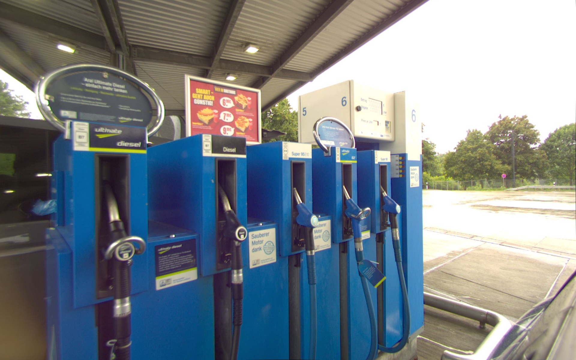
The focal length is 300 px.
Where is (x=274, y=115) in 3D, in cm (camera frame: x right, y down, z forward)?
(-5, -31, 160)

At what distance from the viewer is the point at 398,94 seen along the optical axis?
2171mm

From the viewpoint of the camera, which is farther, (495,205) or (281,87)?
(495,205)

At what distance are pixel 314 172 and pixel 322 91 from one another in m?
0.75

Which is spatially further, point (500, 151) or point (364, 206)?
point (500, 151)

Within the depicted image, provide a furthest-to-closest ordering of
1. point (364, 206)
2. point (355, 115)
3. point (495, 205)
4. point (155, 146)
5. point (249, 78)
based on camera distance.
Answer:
1. point (495, 205)
2. point (364, 206)
3. point (355, 115)
4. point (249, 78)
5. point (155, 146)

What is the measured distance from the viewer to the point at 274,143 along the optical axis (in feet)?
5.63

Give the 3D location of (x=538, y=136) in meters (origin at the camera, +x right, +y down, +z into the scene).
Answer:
(41.13, -6.24, 48.15)

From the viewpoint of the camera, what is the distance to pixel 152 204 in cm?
229

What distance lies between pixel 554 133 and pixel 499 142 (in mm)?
7748

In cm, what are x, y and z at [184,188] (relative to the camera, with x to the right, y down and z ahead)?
(-71, 8, 211)

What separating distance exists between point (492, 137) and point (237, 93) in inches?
2509

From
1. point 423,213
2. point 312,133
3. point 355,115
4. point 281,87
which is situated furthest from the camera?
point 423,213

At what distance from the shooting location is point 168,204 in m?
2.34

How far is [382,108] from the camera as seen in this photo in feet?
6.09

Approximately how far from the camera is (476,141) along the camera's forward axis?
50.2 metres

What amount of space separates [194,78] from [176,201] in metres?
1.20

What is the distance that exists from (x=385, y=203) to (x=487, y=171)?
44.4m

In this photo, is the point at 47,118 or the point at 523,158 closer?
the point at 47,118

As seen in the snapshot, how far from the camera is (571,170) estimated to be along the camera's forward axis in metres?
51.0

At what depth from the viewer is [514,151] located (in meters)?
48.9

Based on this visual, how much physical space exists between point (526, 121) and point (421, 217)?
52299 mm

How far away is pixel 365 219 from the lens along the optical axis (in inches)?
421
